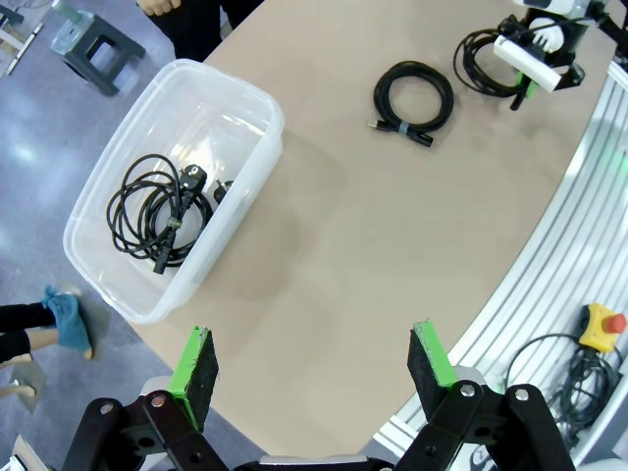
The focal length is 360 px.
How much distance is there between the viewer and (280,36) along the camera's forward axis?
1.781 feet

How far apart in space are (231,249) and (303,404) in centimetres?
24.9

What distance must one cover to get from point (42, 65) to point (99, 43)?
0.92m

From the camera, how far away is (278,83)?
1.747ft

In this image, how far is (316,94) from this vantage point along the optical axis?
521 millimetres

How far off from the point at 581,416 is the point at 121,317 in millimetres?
1774

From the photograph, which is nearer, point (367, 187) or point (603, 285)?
point (367, 187)

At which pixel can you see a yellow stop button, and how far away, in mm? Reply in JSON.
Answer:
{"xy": [601, 327], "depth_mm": 493}

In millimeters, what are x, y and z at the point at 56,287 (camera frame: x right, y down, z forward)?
(-1401, 242, 1587)

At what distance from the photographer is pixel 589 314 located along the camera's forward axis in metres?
0.53

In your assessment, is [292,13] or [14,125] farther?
[14,125]

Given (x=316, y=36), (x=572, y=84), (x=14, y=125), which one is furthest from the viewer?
(x=14, y=125)

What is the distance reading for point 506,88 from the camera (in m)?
0.42

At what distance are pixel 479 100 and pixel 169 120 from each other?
1.581ft

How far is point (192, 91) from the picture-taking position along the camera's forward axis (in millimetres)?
490

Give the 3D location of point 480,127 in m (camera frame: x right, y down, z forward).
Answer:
(0.255, -0.176, 0.481)

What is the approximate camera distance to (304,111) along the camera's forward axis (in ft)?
1.71

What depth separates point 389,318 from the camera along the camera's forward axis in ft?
1.55
